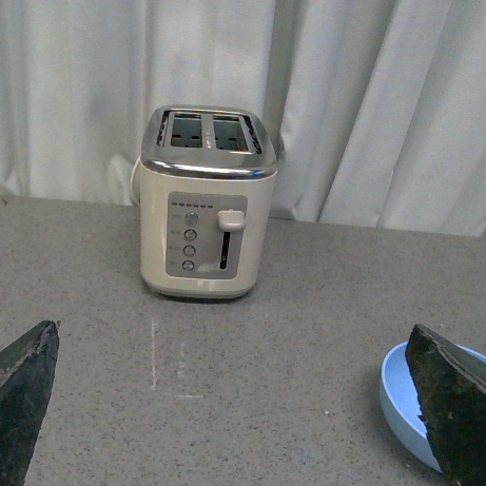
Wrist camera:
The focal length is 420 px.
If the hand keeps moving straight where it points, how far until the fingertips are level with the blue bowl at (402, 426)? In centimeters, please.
Approximately 14.9cm
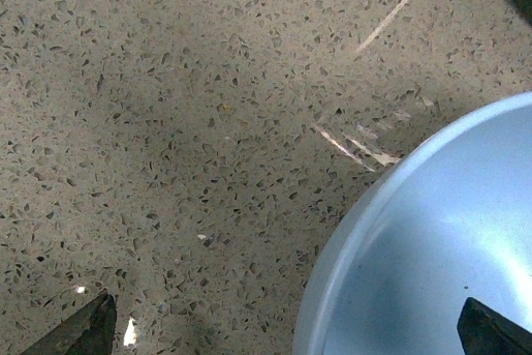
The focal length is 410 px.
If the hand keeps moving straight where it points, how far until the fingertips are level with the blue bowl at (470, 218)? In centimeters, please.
Approximately 4.1cm
